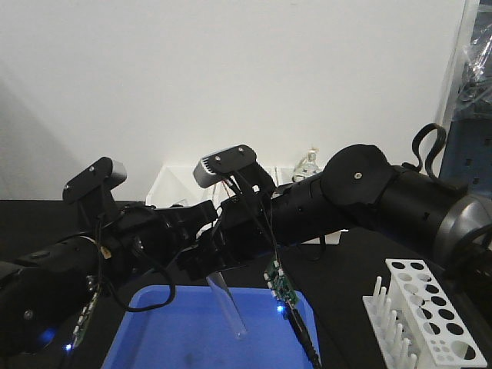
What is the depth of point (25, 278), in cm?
24.7
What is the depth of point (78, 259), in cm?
29.4
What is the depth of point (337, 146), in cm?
102.0
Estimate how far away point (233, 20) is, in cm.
90.4
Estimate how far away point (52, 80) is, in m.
0.972
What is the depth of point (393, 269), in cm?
67.8
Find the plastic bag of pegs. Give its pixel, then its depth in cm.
(473, 103), 87.2 cm
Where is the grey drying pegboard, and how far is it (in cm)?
(470, 125), 96.5 cm
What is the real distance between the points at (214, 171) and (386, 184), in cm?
15.3
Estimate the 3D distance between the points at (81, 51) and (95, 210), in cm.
72.6
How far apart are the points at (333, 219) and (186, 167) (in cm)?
76.5
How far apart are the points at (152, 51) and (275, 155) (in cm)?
41.3
